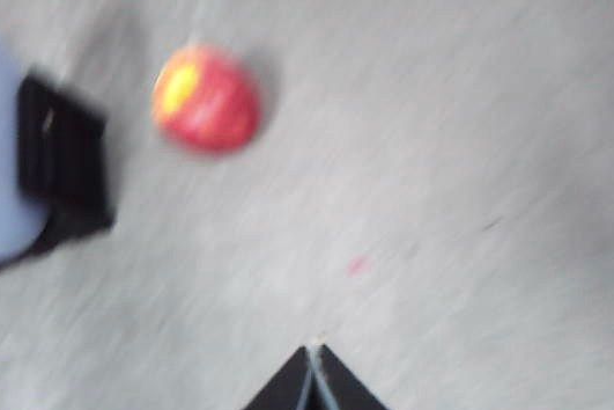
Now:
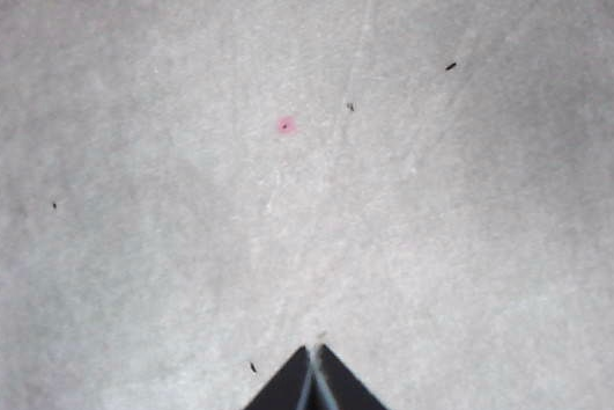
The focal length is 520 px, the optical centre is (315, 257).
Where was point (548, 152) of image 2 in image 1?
[581, 291]
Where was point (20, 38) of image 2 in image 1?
[147, 196]
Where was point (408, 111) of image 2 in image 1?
[458, 256]
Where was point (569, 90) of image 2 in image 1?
[594, 242]
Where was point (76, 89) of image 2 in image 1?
[188, 235]
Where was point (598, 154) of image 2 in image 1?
out of view
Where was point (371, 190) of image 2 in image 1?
[429, 320]
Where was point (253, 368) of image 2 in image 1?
out of view
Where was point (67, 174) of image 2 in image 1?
[172, 302]
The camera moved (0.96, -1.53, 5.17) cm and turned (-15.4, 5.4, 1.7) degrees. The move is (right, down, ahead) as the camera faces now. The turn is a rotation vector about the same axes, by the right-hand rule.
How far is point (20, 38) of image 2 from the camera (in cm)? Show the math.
Match in image 1: (147, 196)
Lens distortion: small
Without the rotation = (147, 196) rotated by (15.4, -5.4, -1.7) degrees = (72, 47)
Disparity in x = 72 - 20 = 52 px
Pixels from centre = 72 - 315 = -243 px
Depth = (focal length × move right - pixels from centre × move ahead) / disparity = (520 × 0.96 - (-243) × 5.17) / 52 = (499.2 - (-1256.31)) / 52 = 1755.51 / 52 = 33.8 cm
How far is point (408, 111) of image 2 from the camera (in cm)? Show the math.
Match in image 1: (458, 256)
Lens distortion: small
Without the rotation = (458, 256) rotated by (15.4, -5.4, -1.7) degrees = (408, 111)
Disparity in x = 408 - 408 = 0 px, too small to triangulate
Depth ≈ 26.5 cm
